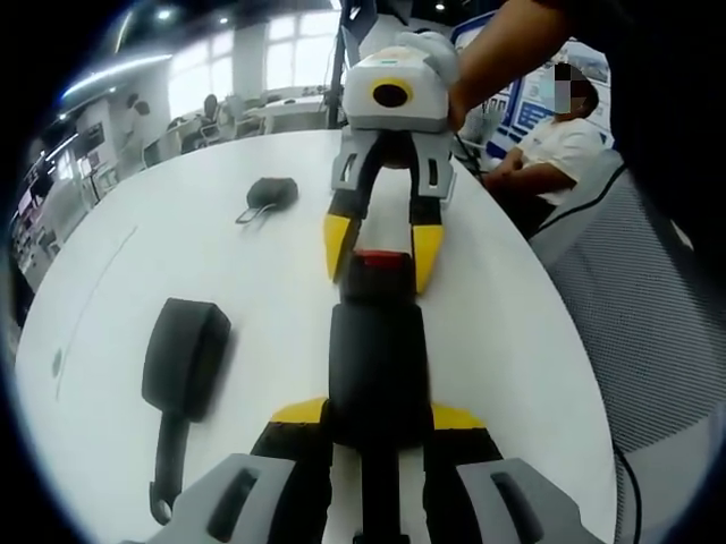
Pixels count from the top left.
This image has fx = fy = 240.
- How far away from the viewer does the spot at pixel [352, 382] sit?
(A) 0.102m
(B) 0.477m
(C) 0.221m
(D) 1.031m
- (A)
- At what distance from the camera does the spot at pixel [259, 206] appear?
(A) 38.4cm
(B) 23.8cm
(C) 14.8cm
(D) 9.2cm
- (B)
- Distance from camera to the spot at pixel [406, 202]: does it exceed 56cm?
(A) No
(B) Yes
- (A)
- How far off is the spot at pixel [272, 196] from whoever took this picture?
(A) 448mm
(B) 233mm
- (B)
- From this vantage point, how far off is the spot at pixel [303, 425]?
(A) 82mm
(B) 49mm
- (A)
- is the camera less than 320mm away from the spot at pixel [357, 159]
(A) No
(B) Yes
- (B)
